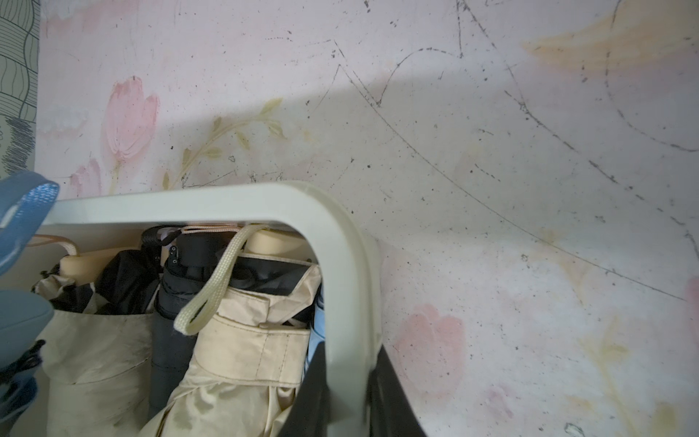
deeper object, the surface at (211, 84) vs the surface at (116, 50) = surface at (116, 50)
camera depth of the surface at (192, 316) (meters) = 0.121
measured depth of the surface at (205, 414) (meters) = 0.123
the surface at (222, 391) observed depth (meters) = 0.128
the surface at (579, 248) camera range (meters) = 0.168
